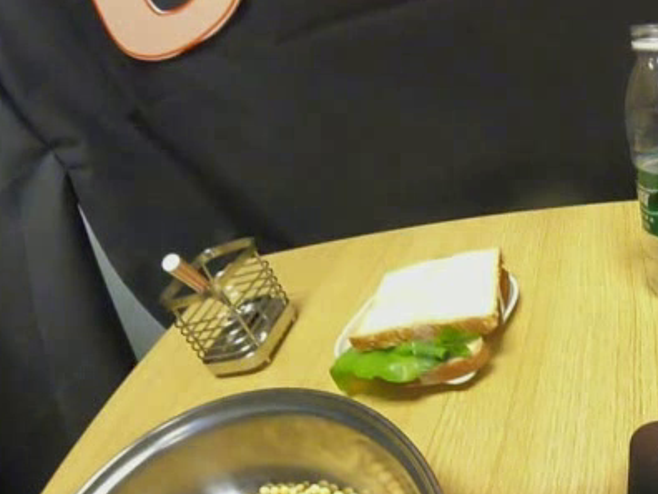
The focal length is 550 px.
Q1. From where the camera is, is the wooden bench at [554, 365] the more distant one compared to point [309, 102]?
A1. no

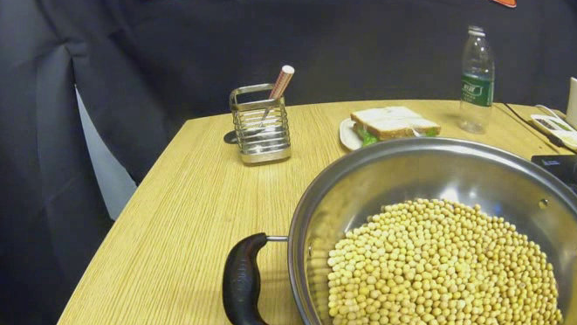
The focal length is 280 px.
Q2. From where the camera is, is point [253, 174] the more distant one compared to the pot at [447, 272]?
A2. yes

